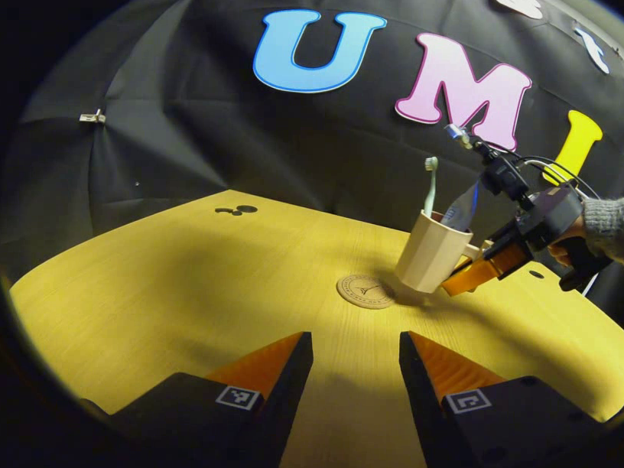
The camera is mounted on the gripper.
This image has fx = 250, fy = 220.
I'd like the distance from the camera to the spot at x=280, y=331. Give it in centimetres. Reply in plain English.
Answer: The spot at x=280, y=331 sits 24.9 cm from the camera.
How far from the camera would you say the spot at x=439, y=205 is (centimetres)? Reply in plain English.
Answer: The distance between the lens and the spot at x=439, y=205 is 59.9 cm.
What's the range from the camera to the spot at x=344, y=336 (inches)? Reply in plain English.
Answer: The distance between the lens and the spot at x=344, y=336 is 10.1 in.
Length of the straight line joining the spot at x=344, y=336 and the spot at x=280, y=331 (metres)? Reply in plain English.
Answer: Taking depth into account, the spot at x=344, y=336 and the spot at x=280, y=331 are 0.073 m apart.
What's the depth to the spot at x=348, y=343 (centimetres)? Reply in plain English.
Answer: In this image, the depth of the spot at x=348, y=343 is roughly 24.6 cm.
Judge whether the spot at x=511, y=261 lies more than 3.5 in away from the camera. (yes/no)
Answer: yes
